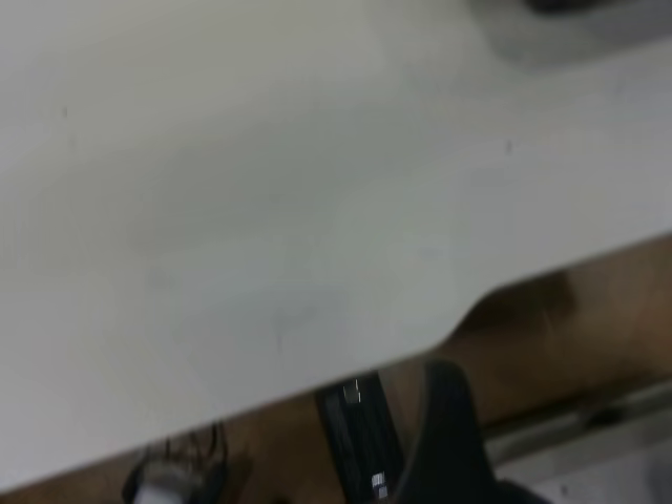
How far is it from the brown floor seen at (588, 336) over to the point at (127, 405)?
104.6 cm
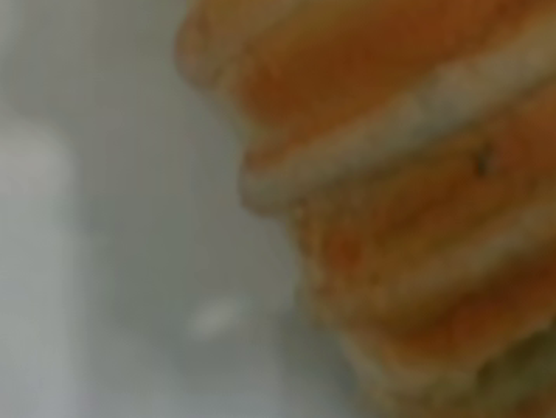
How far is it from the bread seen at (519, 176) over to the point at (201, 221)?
5.9 cm
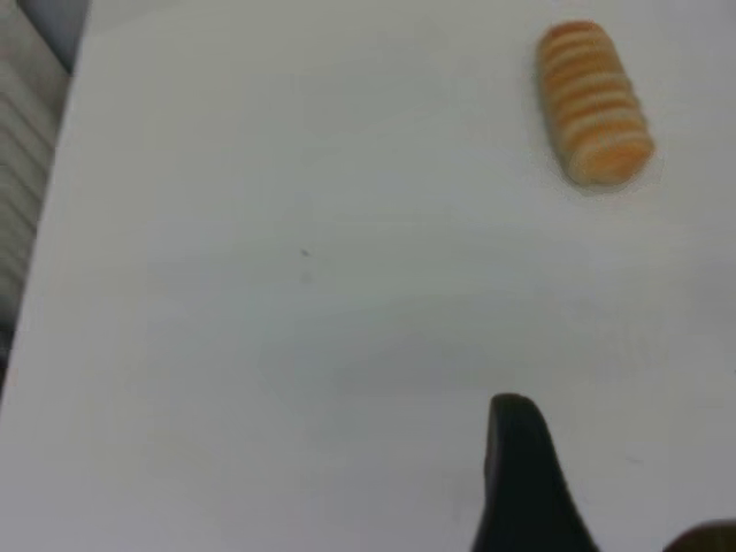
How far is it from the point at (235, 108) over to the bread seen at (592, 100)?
29.2 cm
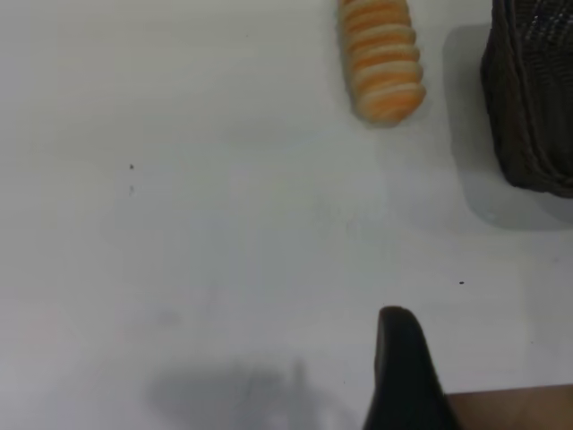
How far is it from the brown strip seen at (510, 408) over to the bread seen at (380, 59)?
31.0 cm
